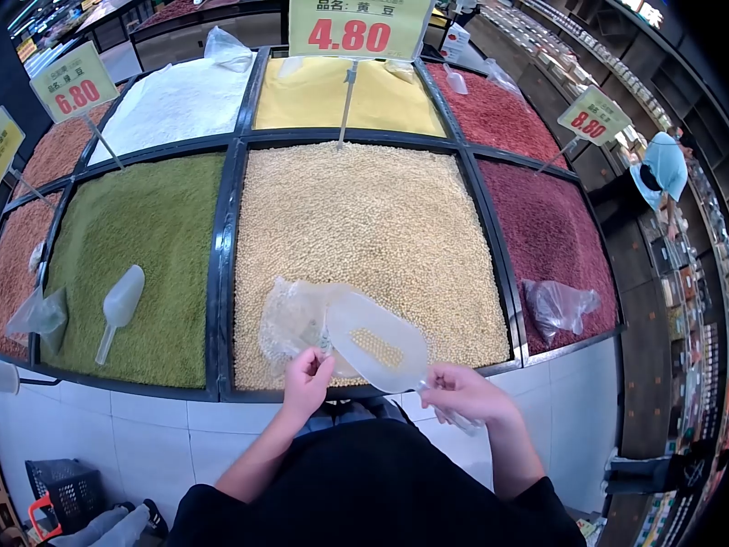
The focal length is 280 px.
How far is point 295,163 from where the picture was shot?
798 mm

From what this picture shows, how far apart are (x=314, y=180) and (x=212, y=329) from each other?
19.44 inches

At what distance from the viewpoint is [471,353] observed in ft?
2.236

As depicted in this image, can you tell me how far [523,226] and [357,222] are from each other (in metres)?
0.615

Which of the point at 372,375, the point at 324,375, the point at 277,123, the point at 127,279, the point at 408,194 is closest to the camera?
the point at 324,375

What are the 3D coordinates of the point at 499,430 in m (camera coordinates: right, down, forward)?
(0.207, 0.227, 0.333)

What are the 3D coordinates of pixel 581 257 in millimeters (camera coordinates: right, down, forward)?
(850, -72, 852)

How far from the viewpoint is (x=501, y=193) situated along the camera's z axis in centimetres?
89.5

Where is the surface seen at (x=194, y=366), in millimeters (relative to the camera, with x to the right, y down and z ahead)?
(-402, 222, 552)

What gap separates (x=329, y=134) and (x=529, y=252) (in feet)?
2.532

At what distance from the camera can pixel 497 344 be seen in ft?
2.312

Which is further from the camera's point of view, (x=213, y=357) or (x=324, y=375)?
(x=213, y=357)

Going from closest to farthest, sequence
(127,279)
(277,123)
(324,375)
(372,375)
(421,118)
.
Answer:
(324,375) → (372,375) → (127,279) → (277,123) → (421,118)

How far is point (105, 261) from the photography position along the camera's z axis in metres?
0.497

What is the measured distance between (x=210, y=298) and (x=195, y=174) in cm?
42.5

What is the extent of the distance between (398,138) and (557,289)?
2.362 ft

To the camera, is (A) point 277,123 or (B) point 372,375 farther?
(A) point 277,123

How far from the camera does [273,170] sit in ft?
2.573

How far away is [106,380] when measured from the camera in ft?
1.562

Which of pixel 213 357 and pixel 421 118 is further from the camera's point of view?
pixel 421 118

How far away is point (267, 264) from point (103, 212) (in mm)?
529

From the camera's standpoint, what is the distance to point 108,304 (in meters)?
0.475

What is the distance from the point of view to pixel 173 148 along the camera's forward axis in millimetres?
712
